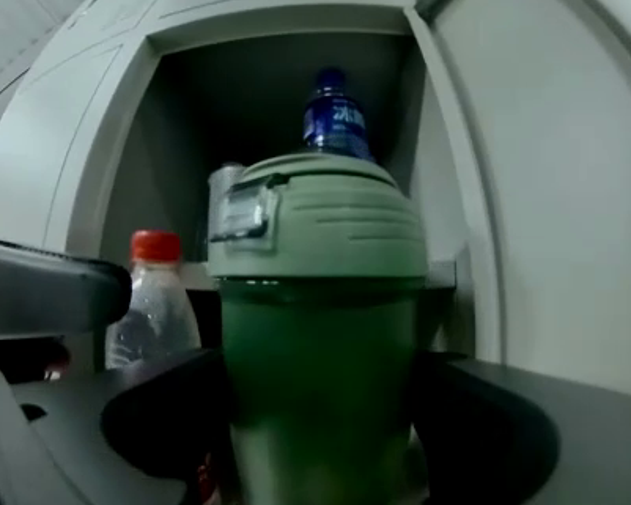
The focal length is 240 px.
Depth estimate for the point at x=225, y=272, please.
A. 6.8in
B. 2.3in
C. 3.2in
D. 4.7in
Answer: C
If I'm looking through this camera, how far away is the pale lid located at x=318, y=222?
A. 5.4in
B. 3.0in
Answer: B
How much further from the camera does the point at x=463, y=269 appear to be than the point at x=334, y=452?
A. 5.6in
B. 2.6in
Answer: B
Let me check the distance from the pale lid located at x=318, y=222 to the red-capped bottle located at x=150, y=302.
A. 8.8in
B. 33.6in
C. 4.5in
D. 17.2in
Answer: C
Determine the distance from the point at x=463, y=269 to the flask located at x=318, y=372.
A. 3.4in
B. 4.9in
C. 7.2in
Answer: B
